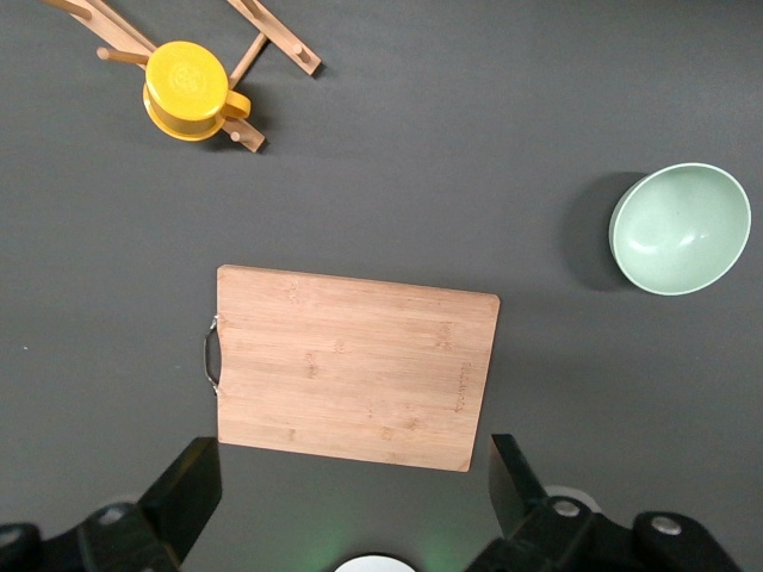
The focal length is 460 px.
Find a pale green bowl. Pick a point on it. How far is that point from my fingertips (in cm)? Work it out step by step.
Where the fingertips would meet: pixel (356, 465), depth ≈ 16.4 cm
Pale green bowl: pixel (681, 229), depth ≈ 50.2 cm
Ahead = object depth - fingertip depth = 50.2 - 16.4 = 33.8 cm
Right of the fingertips ≈ 33.5 cm
Down from the fingertips ≈ -13.0 cm
Total distance = √(ahead² + right² + down²) = √(33.8² + 33.5² + (-13.0)²) = 49.3 cm
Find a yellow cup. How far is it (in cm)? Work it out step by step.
Position in the image: (187, 91)
Edge pixels: (155, 50), (217, 132)
Size in pixels = √((217 - 155)² + (132 - 50)²) = 103 px
True size ≈ 8.9 cm
Depth = focal length × true size / size in pixels = 460 × 8.9 / 103 = 39.7 cm
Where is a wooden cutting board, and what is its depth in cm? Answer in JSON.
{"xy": [352, 365], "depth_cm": 56.1}
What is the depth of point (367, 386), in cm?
56.8
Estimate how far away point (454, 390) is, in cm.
56.3
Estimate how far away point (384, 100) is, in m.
0.49
